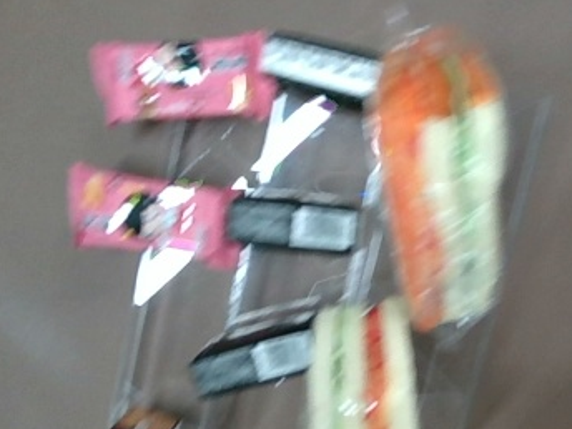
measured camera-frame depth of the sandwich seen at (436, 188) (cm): 27
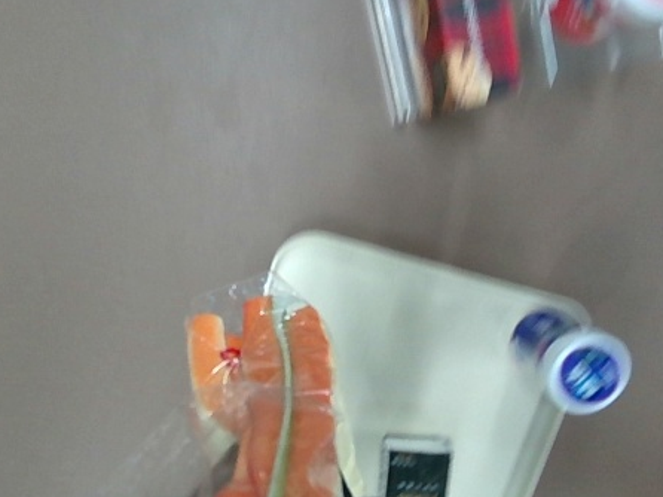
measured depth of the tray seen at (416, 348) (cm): 46
